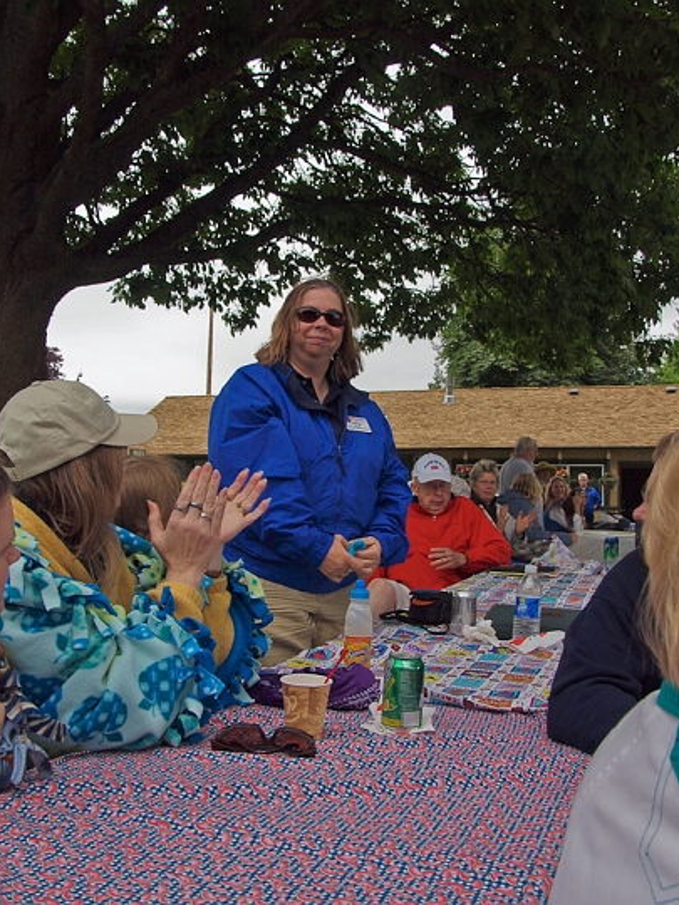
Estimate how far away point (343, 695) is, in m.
2.43
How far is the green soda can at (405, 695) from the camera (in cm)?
217.4
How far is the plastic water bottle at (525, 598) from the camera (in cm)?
346.9
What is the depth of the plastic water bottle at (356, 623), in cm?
272.9
